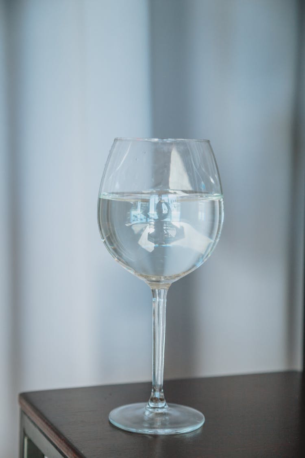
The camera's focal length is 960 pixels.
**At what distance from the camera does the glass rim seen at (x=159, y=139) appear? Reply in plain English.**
I'd say 67.8 cm.

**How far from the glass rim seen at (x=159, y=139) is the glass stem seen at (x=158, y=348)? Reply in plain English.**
Best guess: 15.7 cm.

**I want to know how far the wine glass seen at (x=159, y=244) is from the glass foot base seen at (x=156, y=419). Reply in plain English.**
13.5 cm

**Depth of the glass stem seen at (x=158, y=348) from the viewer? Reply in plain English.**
Around 71.5 cm.

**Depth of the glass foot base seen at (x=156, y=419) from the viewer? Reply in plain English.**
I'd say 71.2 cm.

